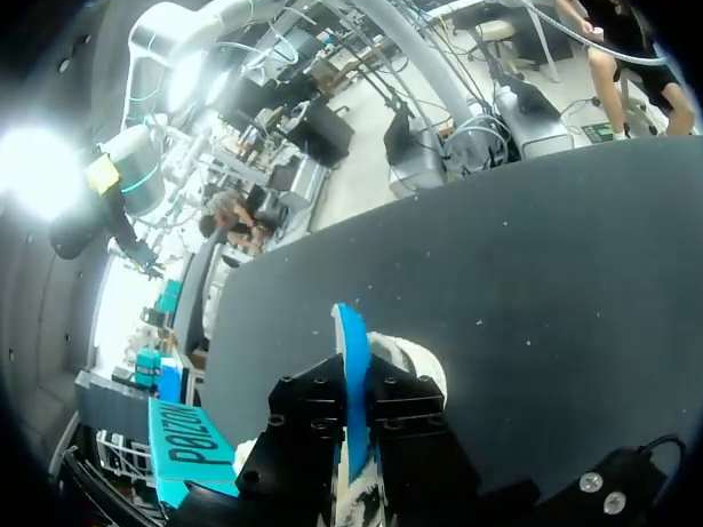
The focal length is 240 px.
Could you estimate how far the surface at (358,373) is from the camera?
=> 9.6cm
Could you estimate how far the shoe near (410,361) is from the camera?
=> 12.5cm
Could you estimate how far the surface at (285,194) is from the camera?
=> 184.4cm
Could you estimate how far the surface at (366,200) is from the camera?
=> 154.4cm
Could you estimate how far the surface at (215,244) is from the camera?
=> 116.2cm
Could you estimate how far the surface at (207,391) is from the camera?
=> 46.6cm
